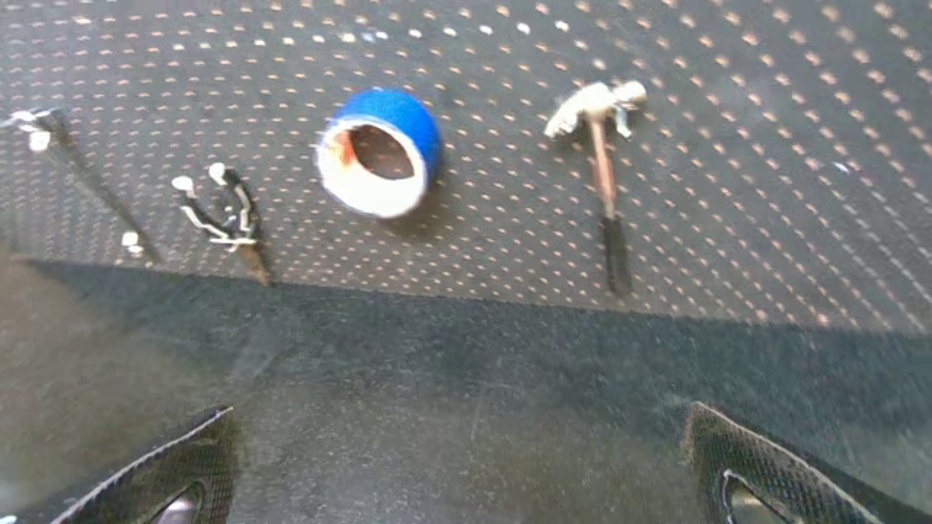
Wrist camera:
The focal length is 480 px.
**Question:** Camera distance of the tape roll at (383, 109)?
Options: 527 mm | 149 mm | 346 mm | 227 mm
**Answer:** 346 mm

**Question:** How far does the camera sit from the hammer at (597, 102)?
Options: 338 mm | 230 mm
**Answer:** 338 mm

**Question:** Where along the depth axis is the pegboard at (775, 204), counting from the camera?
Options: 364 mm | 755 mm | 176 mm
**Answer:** 364 mm

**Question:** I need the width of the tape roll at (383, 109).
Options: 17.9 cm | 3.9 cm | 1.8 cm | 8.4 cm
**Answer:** 8.4 cm

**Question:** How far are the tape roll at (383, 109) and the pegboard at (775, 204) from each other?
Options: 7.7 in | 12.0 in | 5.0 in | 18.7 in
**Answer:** 12.0 in

